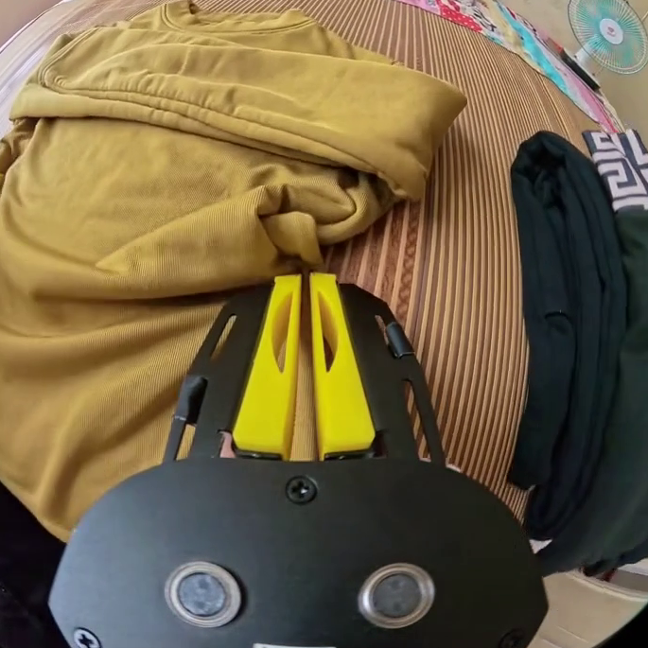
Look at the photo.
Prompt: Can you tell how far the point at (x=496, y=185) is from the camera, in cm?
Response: Close to 25.6cm.

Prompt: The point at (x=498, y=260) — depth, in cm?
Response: I'd say 24.2cm.

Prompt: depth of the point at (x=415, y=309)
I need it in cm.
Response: The depth is 21.8cm.

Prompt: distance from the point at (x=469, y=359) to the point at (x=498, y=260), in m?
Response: Roughly 0.111m.

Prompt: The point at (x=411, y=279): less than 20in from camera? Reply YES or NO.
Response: YES

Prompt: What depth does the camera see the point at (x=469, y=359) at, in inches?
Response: I'd say 8.8in.

